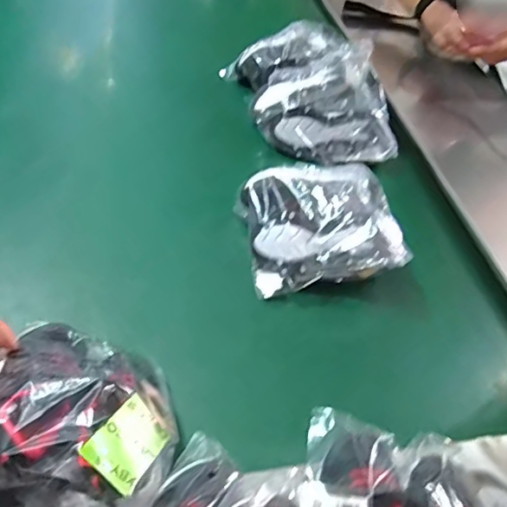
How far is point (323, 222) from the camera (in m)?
0.645
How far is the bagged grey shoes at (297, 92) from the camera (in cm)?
92.1
